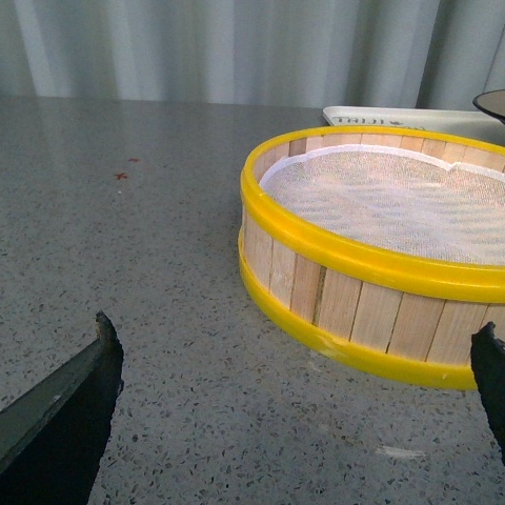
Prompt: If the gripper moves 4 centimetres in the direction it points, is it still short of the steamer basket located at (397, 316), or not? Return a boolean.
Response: True

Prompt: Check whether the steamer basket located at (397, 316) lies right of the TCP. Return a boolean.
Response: True

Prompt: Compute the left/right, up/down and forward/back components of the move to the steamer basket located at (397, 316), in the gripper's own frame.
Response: Right: 5.4 centimetres / down: 4.5 centimetres / forward: 7.0 centimetres

